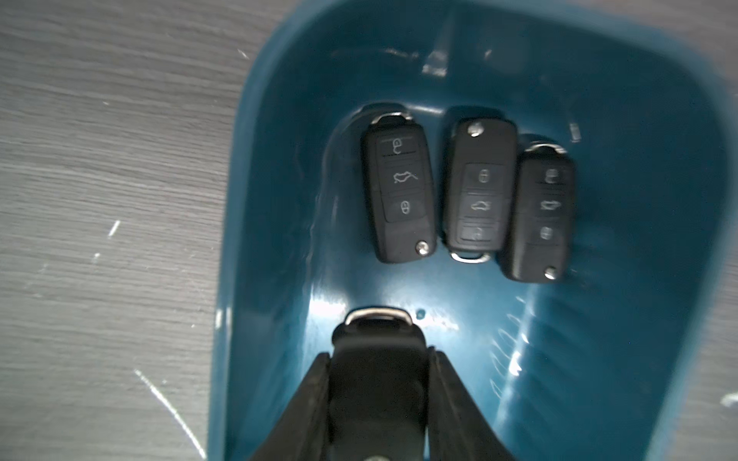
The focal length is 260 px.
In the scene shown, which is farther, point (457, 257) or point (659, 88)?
point (457, 257)

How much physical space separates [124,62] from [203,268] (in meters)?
0.097

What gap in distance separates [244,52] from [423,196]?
0.348 ft

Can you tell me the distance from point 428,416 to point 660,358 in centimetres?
8.9

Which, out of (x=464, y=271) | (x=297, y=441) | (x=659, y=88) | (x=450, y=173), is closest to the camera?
(x=297, y=441)

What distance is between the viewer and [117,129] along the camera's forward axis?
0.123 metres

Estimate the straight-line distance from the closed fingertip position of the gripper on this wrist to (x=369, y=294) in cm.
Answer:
4.8

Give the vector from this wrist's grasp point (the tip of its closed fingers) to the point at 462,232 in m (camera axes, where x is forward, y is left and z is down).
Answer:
(0.030, -0.043, -0.046)

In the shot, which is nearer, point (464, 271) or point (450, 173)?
point (450, 173)

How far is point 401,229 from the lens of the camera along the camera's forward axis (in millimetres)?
118

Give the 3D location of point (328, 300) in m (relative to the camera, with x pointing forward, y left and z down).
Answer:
(0.139, 0.024, 0.039)

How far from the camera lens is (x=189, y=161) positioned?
0.419 ft

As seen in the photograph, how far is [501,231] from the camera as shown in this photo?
0.413 ft

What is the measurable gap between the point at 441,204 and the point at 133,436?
0.212 metres

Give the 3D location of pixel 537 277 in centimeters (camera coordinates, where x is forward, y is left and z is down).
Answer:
(12.9, -8.1, 2.5)

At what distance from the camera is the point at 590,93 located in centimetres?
9.7

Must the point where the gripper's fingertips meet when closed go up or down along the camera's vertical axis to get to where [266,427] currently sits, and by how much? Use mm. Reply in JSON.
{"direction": "down", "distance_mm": 40}

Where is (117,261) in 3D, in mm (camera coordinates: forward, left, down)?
(132, 131, 18)

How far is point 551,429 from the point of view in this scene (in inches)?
5.19

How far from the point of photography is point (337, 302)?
0.139m

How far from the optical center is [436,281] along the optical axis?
142 millimetres

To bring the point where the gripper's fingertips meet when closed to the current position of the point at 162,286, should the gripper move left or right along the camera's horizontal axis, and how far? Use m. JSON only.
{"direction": "left", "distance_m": 0.112}

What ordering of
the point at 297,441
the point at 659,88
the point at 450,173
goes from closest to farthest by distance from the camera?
the point at 297,441 < the point at 659,88 < the point at 450,173

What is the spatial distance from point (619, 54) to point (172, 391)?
0.801 ft

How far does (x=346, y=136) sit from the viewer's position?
12.9 cm
